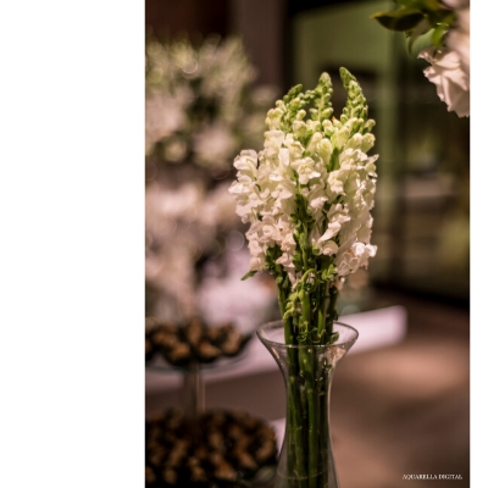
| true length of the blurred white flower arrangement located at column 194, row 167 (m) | 0.38 |
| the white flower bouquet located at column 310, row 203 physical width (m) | 0.15 |
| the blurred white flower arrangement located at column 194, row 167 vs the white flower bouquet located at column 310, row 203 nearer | white flower bouquet |
